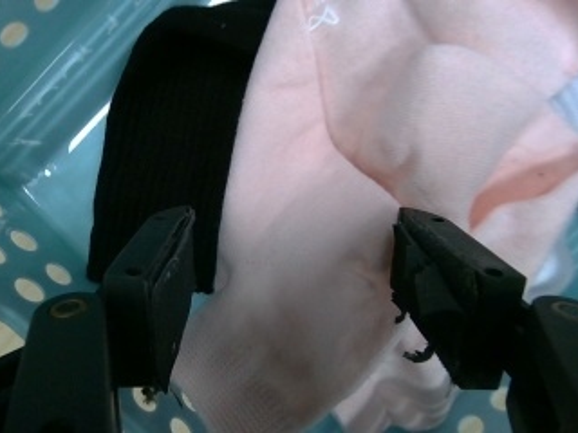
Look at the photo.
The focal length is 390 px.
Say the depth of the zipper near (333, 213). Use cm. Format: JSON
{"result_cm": null}

